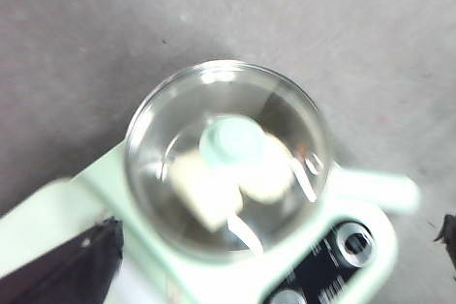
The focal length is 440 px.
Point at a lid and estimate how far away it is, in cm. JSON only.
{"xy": [228, 147], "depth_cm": 28.6}
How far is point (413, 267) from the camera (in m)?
0.47
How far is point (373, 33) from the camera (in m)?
0.56
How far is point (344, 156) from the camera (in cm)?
49.8
